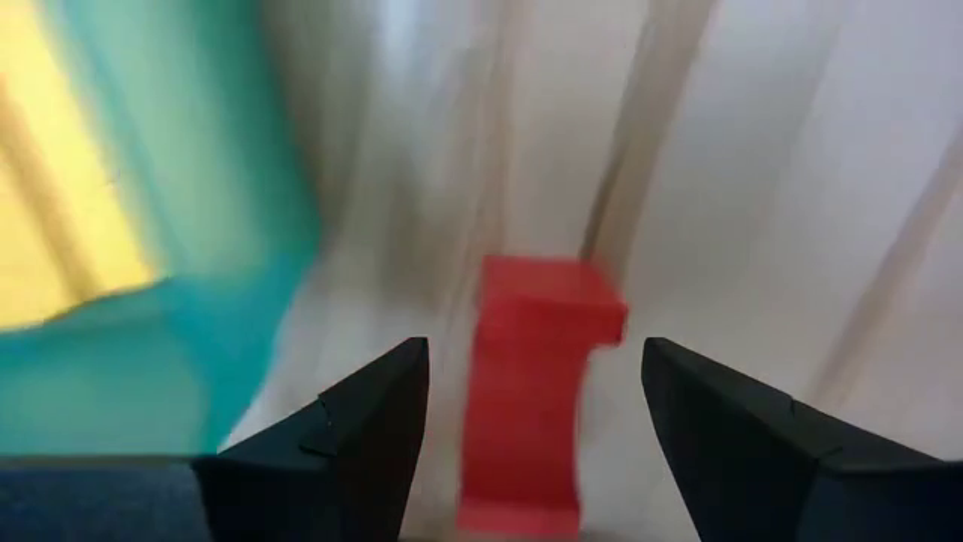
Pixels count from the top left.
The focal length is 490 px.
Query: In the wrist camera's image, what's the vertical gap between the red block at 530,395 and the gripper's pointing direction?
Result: Down by 0.2 inches
